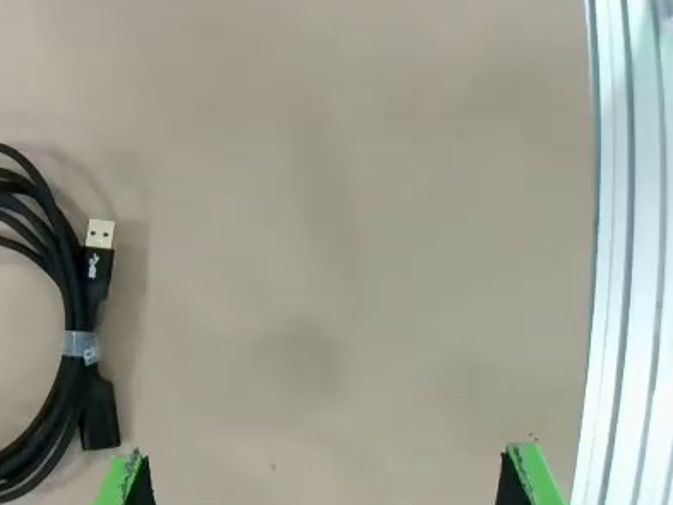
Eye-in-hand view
**Question:** From the camera, how far is pixel column 584, row 72?
**Answer:** The camera is 28.6 cm from pixel column 584, row 72.

**Question:** How far into the scene is pixel column 641, row 165, counting from the camera?
**Answer:** Looks like 43.4 cm.

**Question:** What's the range from the camera to pixel column 600, row 259?
**Answer:** It's 42.6 cm away.

**Question:** Using depth, how far is pixel column 559, row 124 from pixel column 357, row 305?
**Answer:** 13.2 cm

**Question:** How far does pixel column 608, row 266 lie from the point of view of this shot?
**Answer:** Pixel column 608, row 266 sits about 42.6 cm away.

**Question:** What distance separates pixel column 613, row 122 from the camera?
**Answer:** 43.5 cm.

